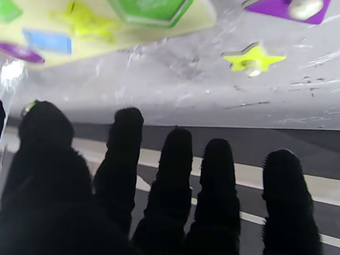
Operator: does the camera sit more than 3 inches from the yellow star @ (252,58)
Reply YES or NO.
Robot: YES
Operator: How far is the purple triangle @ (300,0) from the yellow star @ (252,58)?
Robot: about 2.5 inches
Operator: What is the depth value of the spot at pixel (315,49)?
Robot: about 6.6 inches
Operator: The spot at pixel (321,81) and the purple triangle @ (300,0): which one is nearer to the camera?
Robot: the purple triangle @ (300,0)
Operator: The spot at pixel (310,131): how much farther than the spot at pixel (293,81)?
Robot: about 5.9 inches
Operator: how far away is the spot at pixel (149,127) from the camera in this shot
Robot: about 19.4 inches
